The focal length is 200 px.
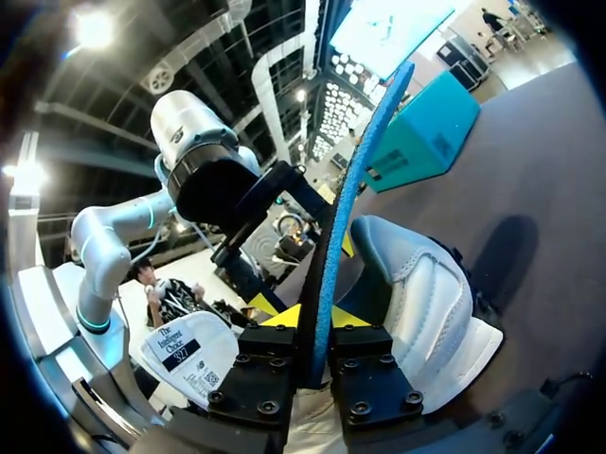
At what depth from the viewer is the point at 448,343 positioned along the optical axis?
72 millimetres

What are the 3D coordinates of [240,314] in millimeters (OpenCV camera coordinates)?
(-1349, 1450, 3138)

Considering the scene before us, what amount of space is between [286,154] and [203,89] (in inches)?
155.70

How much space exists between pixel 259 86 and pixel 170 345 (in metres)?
6.426

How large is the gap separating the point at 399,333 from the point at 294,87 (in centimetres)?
732.6

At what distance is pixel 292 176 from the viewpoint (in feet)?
0.585

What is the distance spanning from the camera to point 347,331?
0.267 feet

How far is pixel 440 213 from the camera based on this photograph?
9.89 inches

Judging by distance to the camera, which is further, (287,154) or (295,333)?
(287,154)

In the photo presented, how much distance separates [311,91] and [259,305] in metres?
7.646

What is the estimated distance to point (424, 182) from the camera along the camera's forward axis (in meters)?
0.372

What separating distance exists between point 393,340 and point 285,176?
0.515ft

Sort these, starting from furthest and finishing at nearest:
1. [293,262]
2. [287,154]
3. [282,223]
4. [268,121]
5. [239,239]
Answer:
[287,154] → [268,121] → [282,223] → [293,262] → [239,239]

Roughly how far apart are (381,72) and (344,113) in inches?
218.22

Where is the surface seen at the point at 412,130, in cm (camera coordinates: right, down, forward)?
(17.4, -18.6, 29.7)

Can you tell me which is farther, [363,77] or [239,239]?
[363,77]

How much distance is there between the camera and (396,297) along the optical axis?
79 mm

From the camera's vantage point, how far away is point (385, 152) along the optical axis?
0.418m

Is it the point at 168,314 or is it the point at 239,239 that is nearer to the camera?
the point at 239,239

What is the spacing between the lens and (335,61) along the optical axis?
4.666m

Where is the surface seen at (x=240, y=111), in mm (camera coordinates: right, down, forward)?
(-2424, -3868, 5155)

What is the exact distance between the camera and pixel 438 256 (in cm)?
8.7

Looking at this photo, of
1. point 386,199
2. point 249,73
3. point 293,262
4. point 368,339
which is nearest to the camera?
point 368,339
